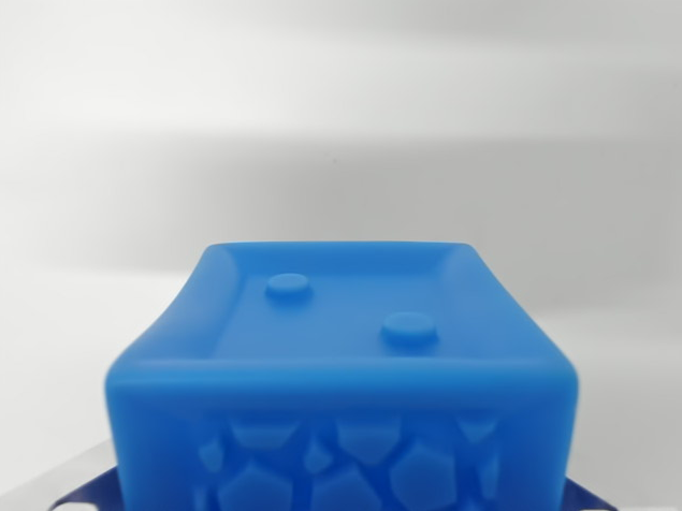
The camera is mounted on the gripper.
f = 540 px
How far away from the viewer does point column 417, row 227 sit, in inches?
Roughly 7.0 in from the viewpoint.
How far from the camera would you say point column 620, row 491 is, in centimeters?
Point column 620, row 491 sits about 20.6 cm away.
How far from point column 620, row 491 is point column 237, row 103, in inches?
Straight line: 7.8 in.
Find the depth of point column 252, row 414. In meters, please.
I'd estimate 0.064 m.
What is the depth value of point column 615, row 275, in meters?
Approximately 0.181 m.
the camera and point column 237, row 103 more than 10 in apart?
No
